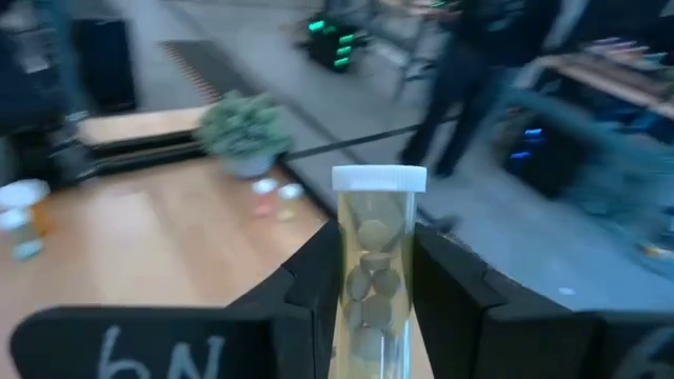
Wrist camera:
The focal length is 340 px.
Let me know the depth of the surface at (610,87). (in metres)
2.46 m

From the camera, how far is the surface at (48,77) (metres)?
0.47 m

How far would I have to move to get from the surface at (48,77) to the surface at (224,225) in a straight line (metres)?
0.32 m

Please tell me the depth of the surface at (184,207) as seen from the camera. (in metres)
0.56 m

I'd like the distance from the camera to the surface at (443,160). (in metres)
2.52 m

